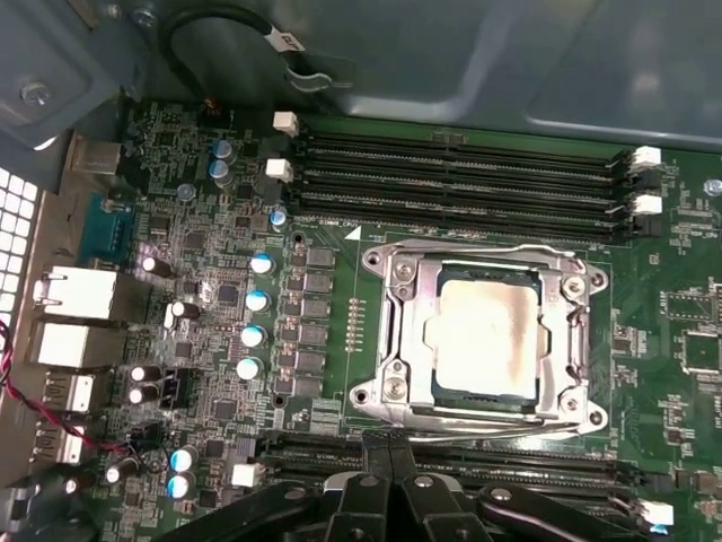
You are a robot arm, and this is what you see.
In camera coordinates, the spot at (164,188) has a depth of 0.190 metres.
From the viewpoint of this photo, the spot at (406,456) is 0.134 metres away.
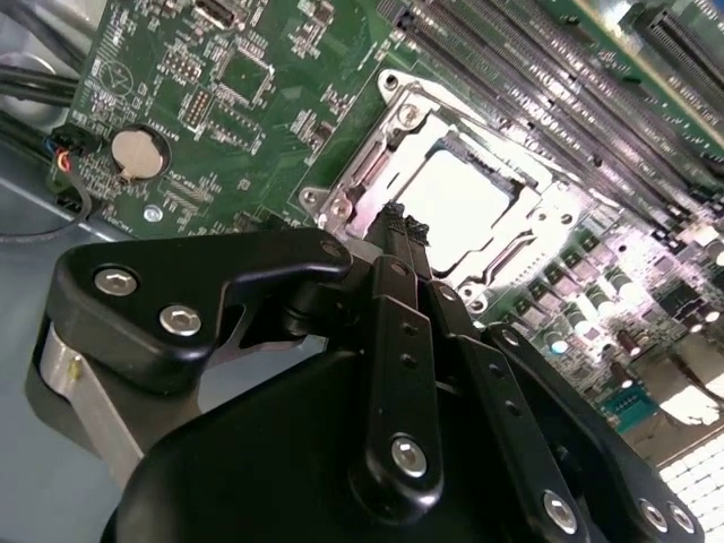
In camera coordinates, the spot at (593,346) has a depth of 0.227 metres.
From the viewpoint of this photo, the spot at (460,289) is 0.203 metres away.
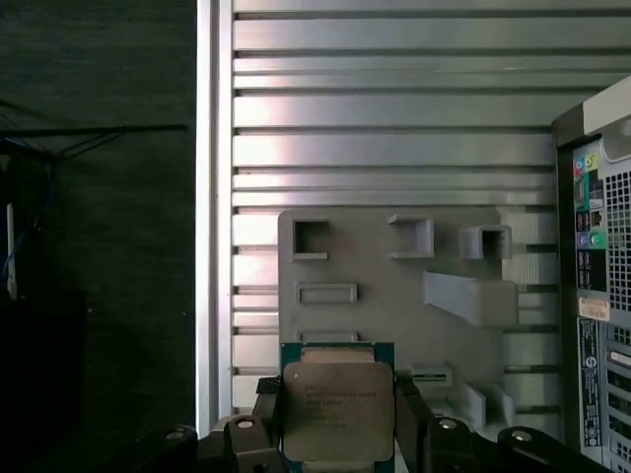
In camera coordinates, the spot at (171,124) has a depth of 1.253 metres.
From the viewpoint of this photo, the spot at (32,180) is 1.182 metres away.
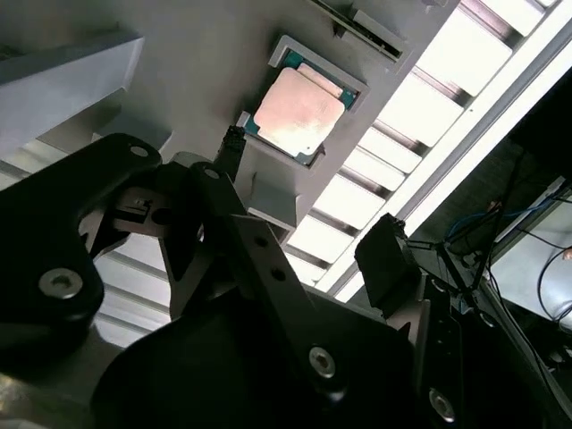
In camera coordinates, the spot at (504,249) has a depth of 1.178 metres.
From the viewpoint of this photo, the spot at (326,303) is 0.087 metres away.
